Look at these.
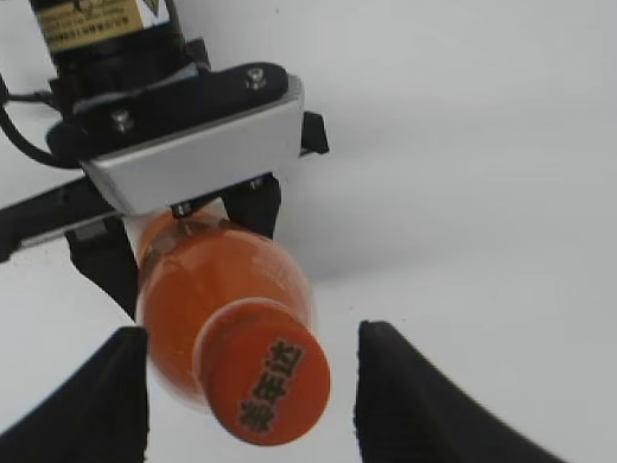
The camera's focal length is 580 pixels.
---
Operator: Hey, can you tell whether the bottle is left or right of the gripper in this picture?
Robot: Left.
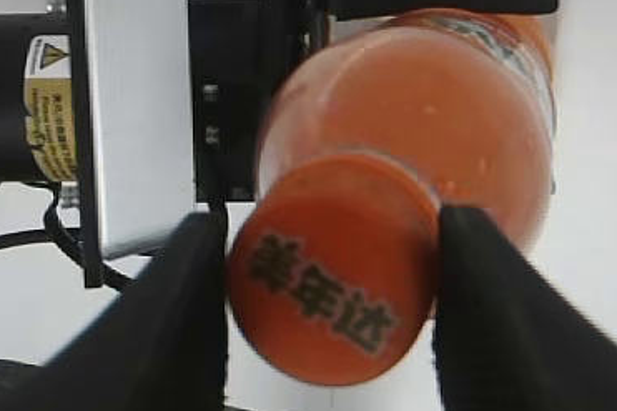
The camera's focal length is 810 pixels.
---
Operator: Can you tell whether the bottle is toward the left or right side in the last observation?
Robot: Right.
